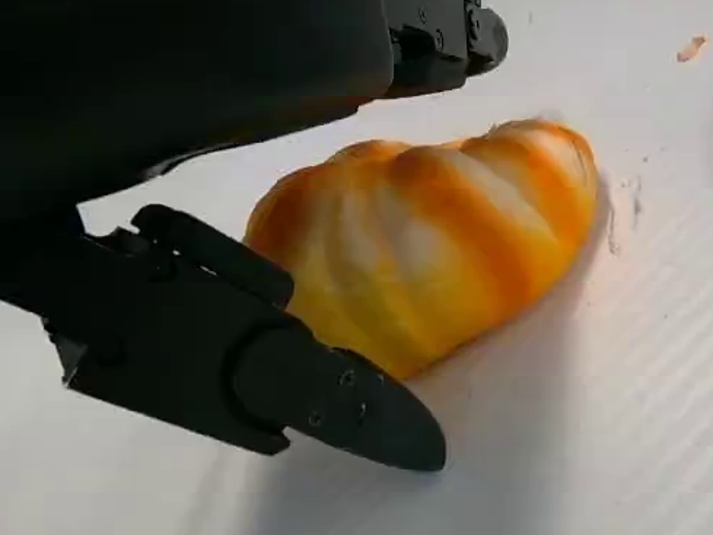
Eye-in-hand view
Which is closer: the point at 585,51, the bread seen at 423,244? The bread seen at 423,244.
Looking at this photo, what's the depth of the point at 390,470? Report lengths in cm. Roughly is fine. 13cm.
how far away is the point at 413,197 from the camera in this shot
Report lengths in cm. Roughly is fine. 13cm.
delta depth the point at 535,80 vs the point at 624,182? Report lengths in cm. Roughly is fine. 7cm.
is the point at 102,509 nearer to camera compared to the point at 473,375 No.
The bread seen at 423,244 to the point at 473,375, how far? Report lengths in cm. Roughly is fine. 3cm.
